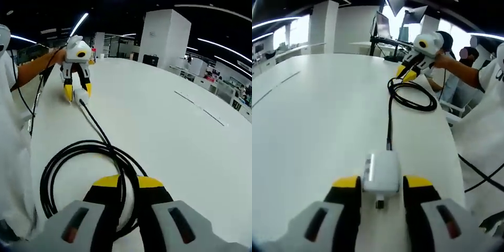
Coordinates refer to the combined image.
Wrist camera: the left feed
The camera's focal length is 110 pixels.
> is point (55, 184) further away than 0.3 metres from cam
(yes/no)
no
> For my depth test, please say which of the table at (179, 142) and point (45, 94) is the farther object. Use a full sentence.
Between the table at (179, 142) and point (45, 94), the object deeper in the scene is point (45, 94).
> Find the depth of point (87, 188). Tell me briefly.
The distance from the camera to point (87, 188) is 0.12 metres.
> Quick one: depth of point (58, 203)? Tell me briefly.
The camera is separated from point (58, 203) by 0.10 metres.
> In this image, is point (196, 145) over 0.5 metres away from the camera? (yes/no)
no
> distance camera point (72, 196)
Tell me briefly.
Measured from the camera, point (72, 196) is 0.11 metres away.
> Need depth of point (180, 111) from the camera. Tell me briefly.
The picture puts point (180, 111) at a depth of 0.33 metres.
